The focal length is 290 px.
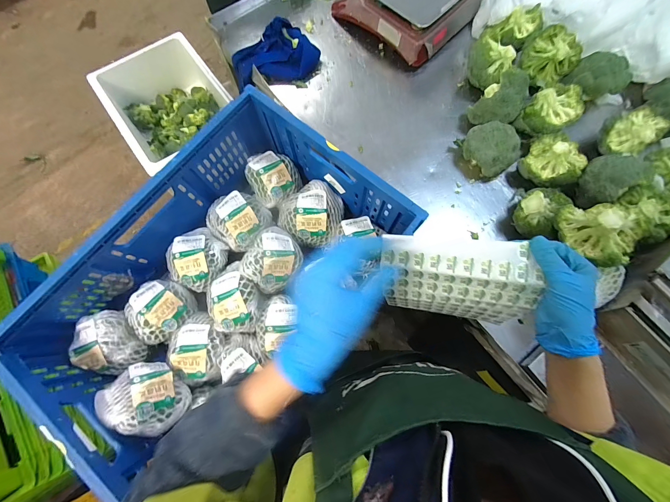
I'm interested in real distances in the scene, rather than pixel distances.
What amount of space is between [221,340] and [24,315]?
0.949 ft

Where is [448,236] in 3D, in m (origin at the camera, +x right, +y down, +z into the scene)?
(0.275, -0.034, 0.700)

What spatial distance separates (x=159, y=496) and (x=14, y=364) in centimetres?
38.5

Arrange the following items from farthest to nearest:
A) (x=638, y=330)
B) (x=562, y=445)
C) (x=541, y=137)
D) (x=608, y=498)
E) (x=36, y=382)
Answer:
1. (x=541, y=137)
2. (x=638, y=330)
3. (x=36, y=382)
4. (x=562, y=445)
5. (x=608, y=498)

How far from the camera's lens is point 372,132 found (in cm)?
76.6

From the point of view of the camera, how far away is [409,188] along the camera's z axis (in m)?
0.722

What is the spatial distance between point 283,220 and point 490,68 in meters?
0.660

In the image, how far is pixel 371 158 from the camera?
0.736 m

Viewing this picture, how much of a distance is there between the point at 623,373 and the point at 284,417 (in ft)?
2.177

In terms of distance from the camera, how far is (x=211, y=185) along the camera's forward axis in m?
0.596

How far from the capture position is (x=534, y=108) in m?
0.683

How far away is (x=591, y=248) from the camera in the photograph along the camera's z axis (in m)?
0.551

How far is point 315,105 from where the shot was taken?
2.610 feet

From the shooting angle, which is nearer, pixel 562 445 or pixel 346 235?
pixel 562 445

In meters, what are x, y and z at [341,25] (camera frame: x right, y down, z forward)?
(0.021, -0.692, 0.887)

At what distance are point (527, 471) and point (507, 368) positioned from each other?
520 millimetres

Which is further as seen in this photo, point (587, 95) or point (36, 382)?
point (587, 95)

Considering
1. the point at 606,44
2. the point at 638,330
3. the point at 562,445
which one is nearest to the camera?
the point at 562,445

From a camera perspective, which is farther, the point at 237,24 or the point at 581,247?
the point at 237,24

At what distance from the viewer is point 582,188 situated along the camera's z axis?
2.185 feet

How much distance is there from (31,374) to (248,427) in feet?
1.393

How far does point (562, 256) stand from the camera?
0.355 m

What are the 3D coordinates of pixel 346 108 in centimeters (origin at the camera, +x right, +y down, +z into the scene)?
(3.2, -39.2, 79.5)
